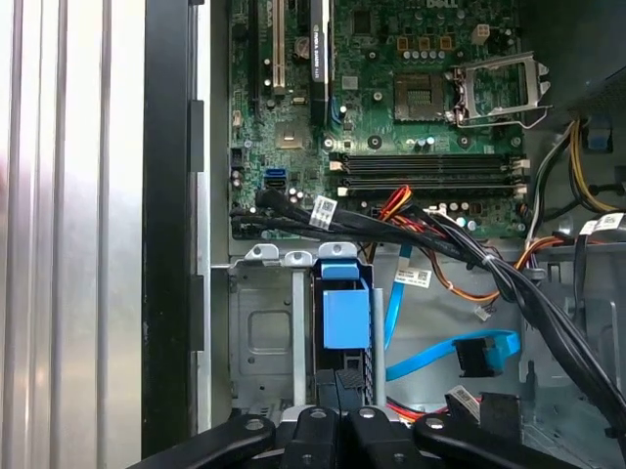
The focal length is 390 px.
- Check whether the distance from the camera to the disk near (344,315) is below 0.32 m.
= Yes
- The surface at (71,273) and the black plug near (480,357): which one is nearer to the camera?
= black plug near (480,357)
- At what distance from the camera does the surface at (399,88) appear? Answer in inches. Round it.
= 13
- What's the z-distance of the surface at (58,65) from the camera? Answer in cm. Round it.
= 34
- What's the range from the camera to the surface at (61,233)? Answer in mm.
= 339
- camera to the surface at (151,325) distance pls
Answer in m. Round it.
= 0.16
